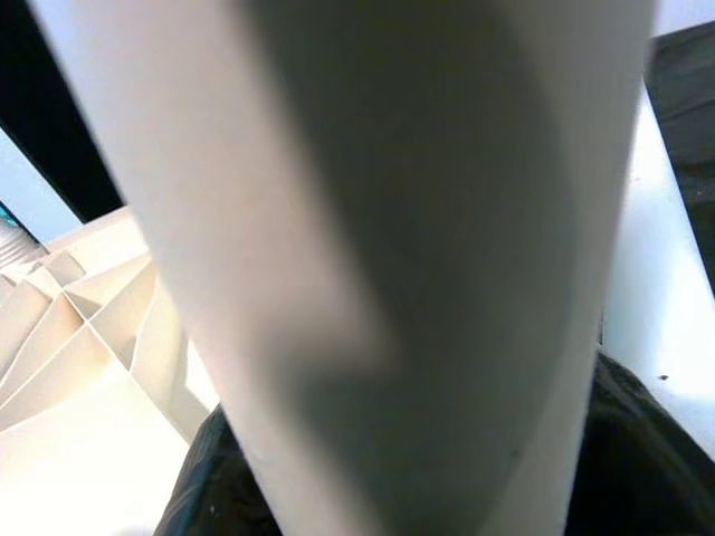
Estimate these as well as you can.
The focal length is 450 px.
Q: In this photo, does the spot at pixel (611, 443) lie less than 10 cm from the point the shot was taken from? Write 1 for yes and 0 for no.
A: 1
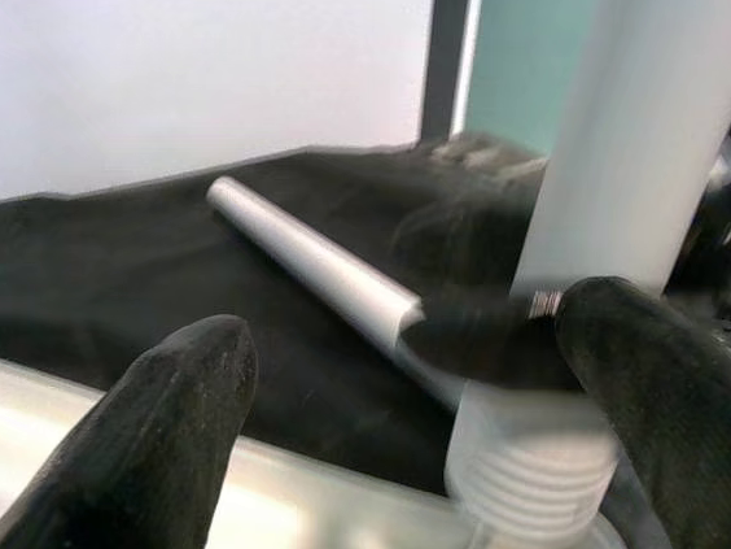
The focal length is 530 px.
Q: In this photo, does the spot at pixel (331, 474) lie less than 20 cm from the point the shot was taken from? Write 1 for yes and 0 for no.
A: 0
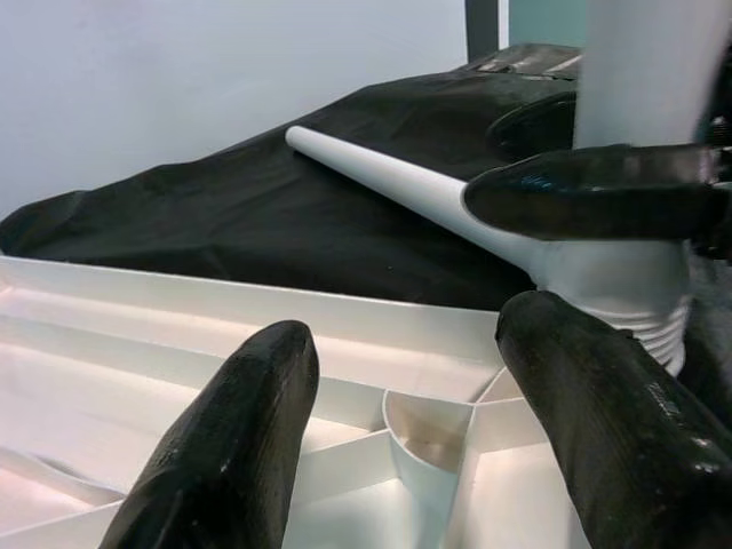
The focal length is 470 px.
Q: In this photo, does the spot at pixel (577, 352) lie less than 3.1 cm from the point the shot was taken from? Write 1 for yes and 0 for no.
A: 0
